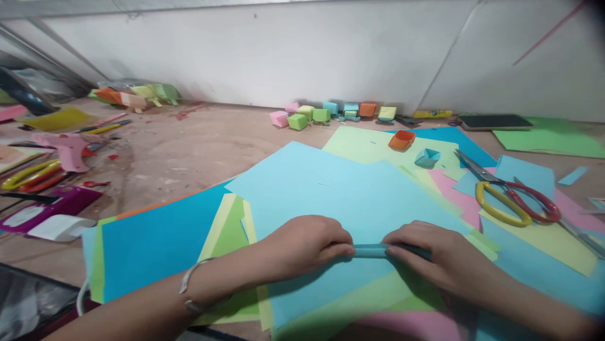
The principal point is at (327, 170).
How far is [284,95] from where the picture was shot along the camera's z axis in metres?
0.47

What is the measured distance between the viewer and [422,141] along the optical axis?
0.38 meters

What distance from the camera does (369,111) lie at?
41.5cm

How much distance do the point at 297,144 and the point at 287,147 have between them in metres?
0.03

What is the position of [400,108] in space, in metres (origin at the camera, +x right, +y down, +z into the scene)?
(0.212, -0.237, 0.434)

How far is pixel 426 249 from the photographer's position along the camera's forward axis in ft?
0.53

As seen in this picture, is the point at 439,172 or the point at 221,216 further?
the point at 439,172

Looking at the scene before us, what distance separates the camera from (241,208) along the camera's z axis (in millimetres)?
265

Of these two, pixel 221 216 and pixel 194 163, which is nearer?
pixel 221 216

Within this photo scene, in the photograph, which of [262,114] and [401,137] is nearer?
[401,137]

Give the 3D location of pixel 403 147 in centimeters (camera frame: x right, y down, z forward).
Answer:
(17.2, -6.9, 34.1)

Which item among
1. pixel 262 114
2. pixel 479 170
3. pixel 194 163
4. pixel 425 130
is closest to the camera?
pixel 479 170

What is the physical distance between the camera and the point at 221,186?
303 millimetres

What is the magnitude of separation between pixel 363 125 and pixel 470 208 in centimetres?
34.1

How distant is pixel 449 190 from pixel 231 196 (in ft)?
1.34

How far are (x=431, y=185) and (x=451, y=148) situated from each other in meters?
0.16

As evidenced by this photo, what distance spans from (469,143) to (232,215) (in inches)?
21.81

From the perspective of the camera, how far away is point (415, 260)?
0.17m

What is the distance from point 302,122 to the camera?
405mm

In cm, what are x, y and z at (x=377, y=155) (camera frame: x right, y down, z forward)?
(11.4, -4.5, 34.0)

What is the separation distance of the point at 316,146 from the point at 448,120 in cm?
40.4

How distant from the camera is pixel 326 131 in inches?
16.21

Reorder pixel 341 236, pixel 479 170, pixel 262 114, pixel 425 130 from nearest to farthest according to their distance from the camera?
pixel 341 236 < pixel 479 170 < pixel 425 130 < pixel 262 114
